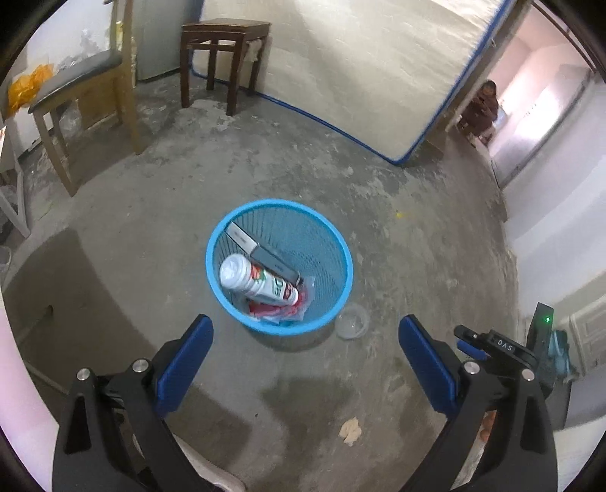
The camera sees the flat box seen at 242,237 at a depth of 363 mm.
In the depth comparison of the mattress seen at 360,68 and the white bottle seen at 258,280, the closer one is the white bottle.
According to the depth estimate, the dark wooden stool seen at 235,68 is 658 mm from the camera.
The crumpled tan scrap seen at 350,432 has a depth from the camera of 431 mm.
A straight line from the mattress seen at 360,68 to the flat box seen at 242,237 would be 897 mm long.
